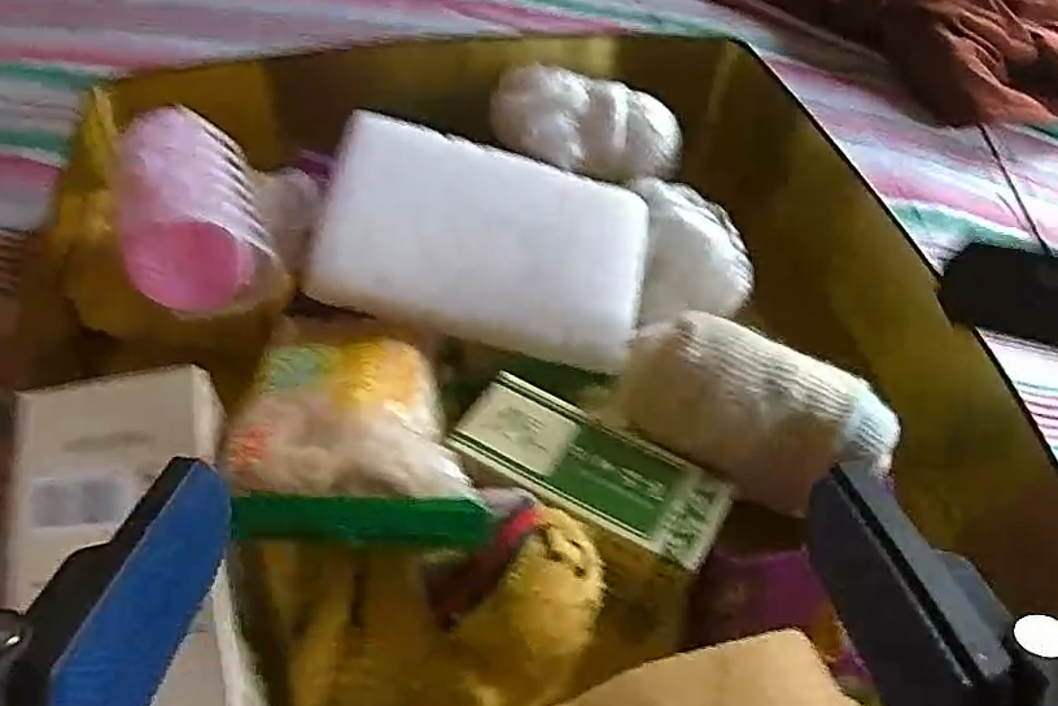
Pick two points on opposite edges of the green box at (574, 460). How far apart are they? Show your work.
True size ≈ 7.1 cm
Edge pixels: (470, 408), (716, 531)
Apparent size = √((716 - 470)² + (531 - 408)²) = 275 px
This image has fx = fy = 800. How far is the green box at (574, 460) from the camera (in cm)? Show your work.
Depth = focal length × true size / apparent size = 800 × 7.1 / 275 = 20.7 cm
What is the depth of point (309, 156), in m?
0.260
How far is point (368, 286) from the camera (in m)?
0.217
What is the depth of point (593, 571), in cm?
16.7
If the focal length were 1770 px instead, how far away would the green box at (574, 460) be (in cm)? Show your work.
Depth = focal length × true size / apparent size = 1770 × 7.1 / 275 = 45.7 cm
